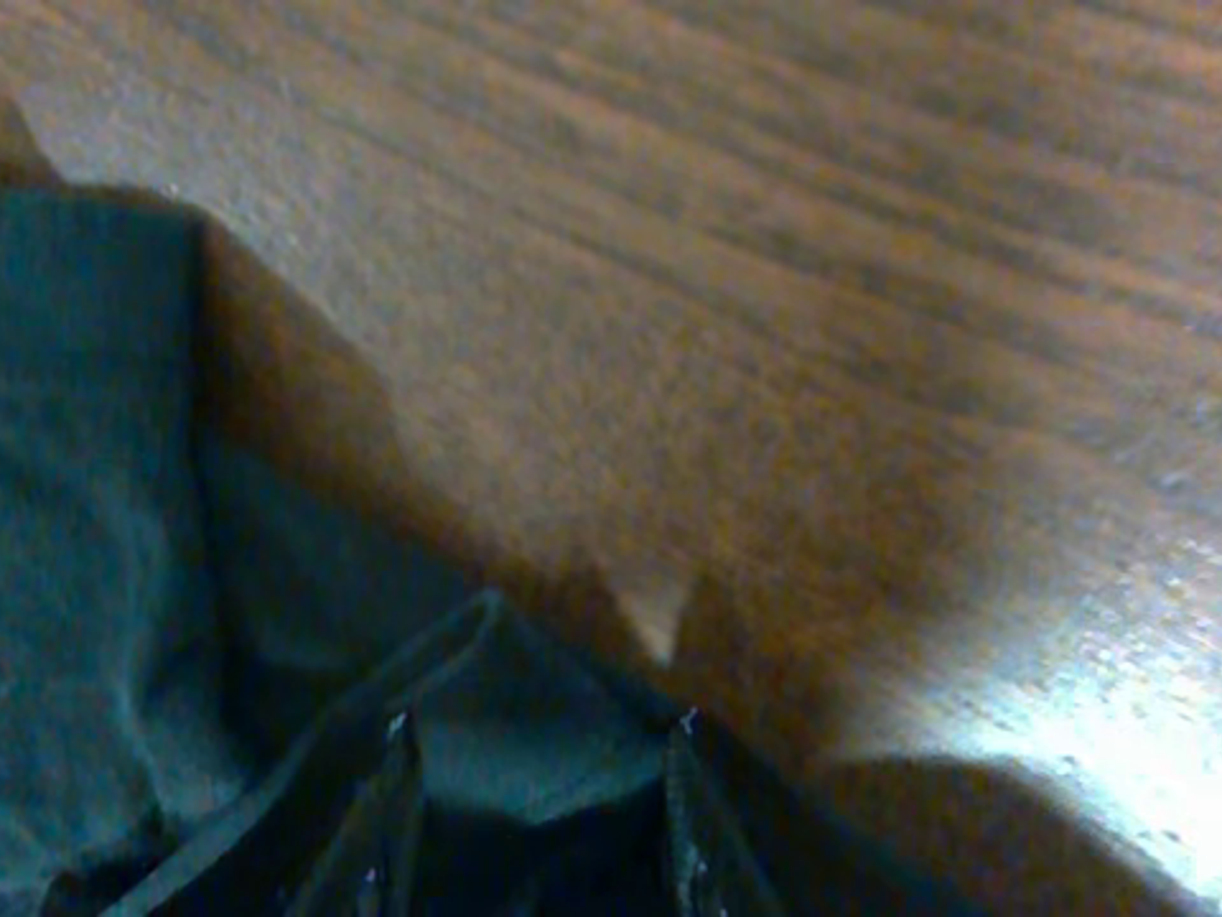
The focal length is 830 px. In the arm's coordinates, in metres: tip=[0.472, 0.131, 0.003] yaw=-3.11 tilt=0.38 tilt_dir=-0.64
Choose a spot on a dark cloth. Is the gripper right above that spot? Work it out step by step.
Dark cloth: pixel (21, 750)
Where the gripper would land: (541, 749)
Gap right in the picture: about -0.067 m
Gap up in the picture: about -0.006 m
Picture right, in the arm's axes = (cos(yaw), sin(yaw)) = (cos(-3.11), sin(-3.11)) = (-1.000, -0.032)
Picture up, in the arm's axes = (-sin(yaw), cos(yaw)) = (0.032, -1.000)
Move = gap right * picture right + gap up * picture up = -0.067 * (-1.000, -0.032) + (-0.006) * (0.032, -1.000) = (0.067, 0.008) m
Target = tip + move = (0.472, 0.131) + (0.067, 0.008) = (0.539, 0.139) m
Distance to move = sqrt(0.067^2 + 0.008^2) = 0.067 m
Lined up (within 0.02 m)? 0.067 >= 0.02, so no
